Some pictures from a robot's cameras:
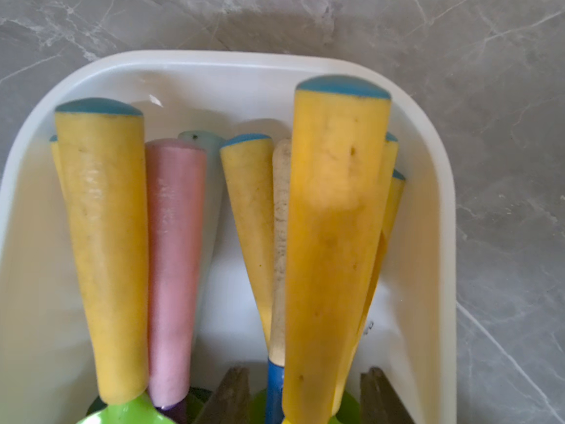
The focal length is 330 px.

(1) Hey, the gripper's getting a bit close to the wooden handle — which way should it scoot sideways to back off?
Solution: right
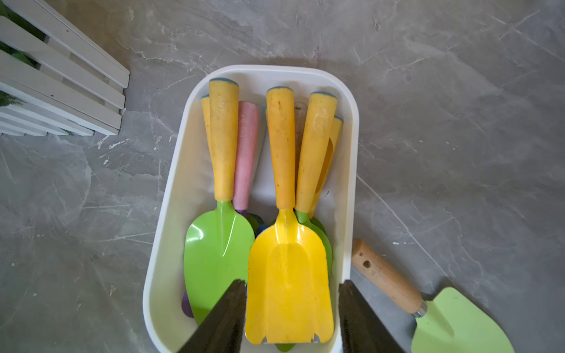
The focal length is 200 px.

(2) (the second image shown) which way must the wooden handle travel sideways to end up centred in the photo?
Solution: left
